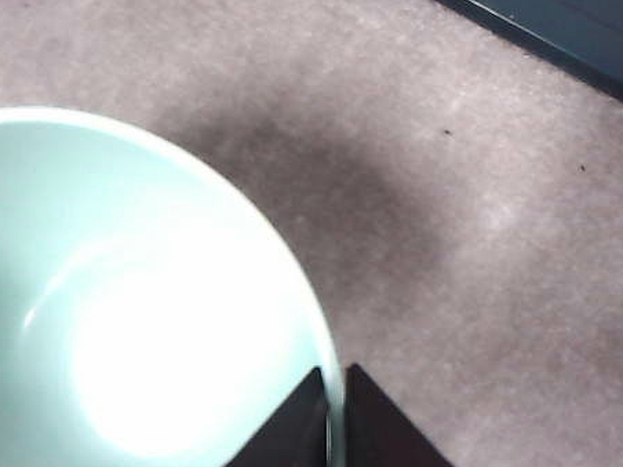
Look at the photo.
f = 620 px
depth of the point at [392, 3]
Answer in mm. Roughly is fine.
165 mm.
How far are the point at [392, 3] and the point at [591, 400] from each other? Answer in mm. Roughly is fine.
112 mm.
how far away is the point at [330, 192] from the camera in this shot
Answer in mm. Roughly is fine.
165 mm.
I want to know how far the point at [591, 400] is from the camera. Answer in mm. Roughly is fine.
147 mm.
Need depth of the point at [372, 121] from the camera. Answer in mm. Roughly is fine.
164 mm.
